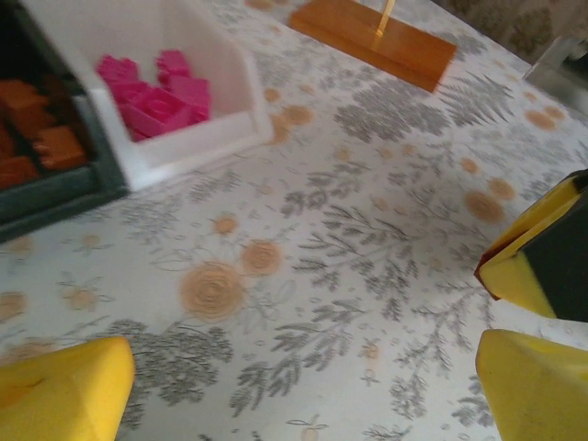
Find the offset of the orange-brown lego located at <60, 151> from the fingertip point, expressed in the gripper frame. In mm, please.
161mm left, 11mm up, 164mm forward
Give the lateral move that would center the gripper on the white tray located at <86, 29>. In mm, please.
183mm left
Measured only along the gripper's pointing direction, how far away from the fingertips is the white tray (mm)?
275mm
